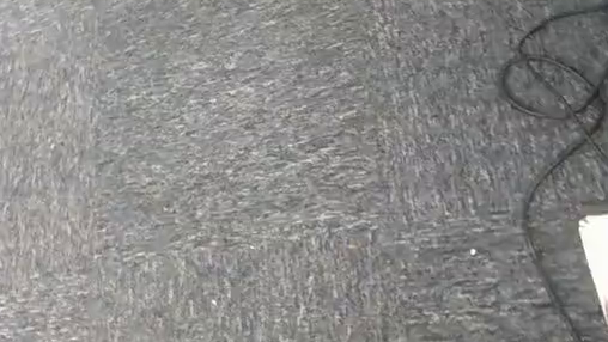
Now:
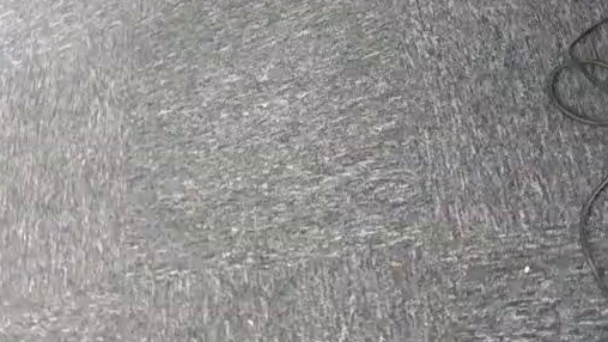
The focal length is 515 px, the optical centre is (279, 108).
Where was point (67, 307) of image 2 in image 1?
[35, 289]
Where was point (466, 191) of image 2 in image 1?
[420, 178]
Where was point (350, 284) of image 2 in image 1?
[309, 265]
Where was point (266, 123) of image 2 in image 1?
[232, 110]
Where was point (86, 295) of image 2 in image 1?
[54, 277]
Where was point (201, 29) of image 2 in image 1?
[171, 16]
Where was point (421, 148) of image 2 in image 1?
[380, 137]
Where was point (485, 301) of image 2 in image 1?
[433, 281]
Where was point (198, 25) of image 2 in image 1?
[168, 12]
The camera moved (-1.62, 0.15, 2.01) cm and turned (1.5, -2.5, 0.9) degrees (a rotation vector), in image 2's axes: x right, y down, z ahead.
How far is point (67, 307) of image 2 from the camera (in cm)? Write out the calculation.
In image 1: (35, 289)
Lens distortion: small
With the camera's turn undone = (35, 289) rotated by (-1.5, 2.5, -0.9) degrees = (63, 304)
Disparity in x = 63 − 67 = -4 px, too small to triangulate
Estimated depth ≈ 82.3 cm
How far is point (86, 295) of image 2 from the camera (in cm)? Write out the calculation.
In image 1: (54, 277)
Lens distortion: small
With the camera's turn undone = (54, 277) rotated by (-1.5, 2.5, -0.9) degrees = (81, 292)
Disparity in x = 81 − 86 = -5 px, too small to triangulate
Estimated depth ≈ 80.8 cm
